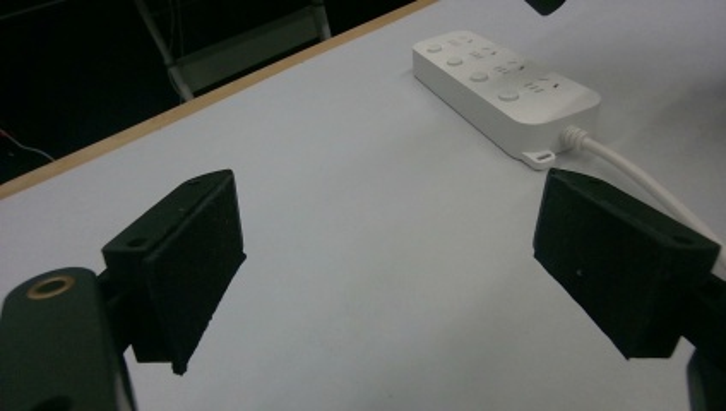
**What's the range from the camera to the point at column 214, row 72?
1: 1780mm
2: 186mm
3: 839mm
4: 395mm**
1

**what depth is the point at column 435, row 279 at
1: 65mm
2: 214mm
3: 118mm**
2

**Measure the straight-line distance from the point at column 214, row 72 to the point at column 435, row 279.
1: 7681mm
2: 1869mm
3: 3789mm**
2

